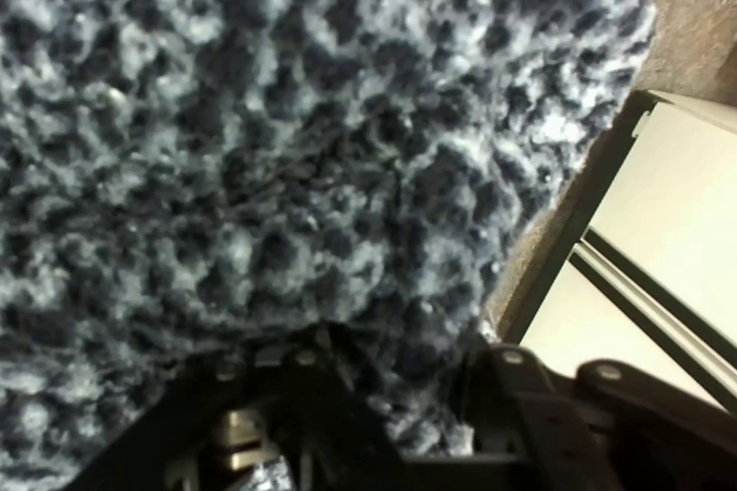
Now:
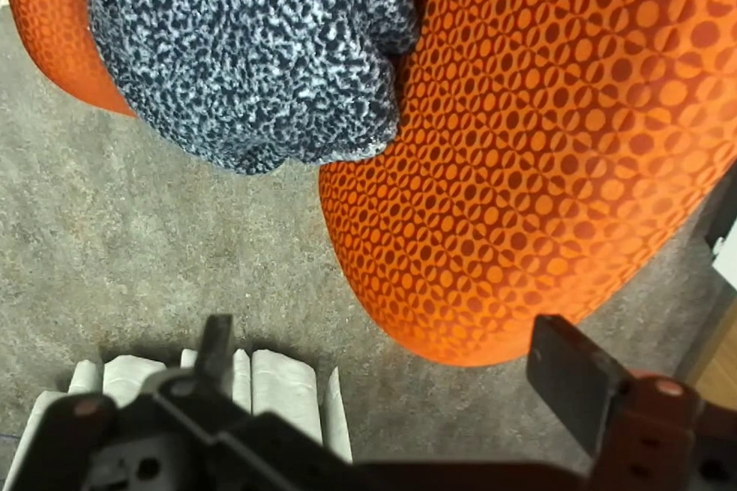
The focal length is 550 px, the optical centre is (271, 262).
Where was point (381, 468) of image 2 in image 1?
on the gripper
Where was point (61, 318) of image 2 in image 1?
out of view
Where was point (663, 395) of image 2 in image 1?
on the gripper
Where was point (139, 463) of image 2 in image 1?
on the gripper
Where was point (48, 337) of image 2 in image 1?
out of view
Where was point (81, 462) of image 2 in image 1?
on the gripper
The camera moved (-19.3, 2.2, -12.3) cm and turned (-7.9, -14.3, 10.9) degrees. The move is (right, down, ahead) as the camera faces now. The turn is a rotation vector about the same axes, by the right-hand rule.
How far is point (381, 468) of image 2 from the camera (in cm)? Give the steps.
Same point in image 1: it moves with the camera, so can't triangulate
Depth ≈ 9.2 cm
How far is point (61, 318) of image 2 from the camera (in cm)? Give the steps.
Same point in image 1: out of view, so can't triangulate
Depth ≈ 178.0 cm
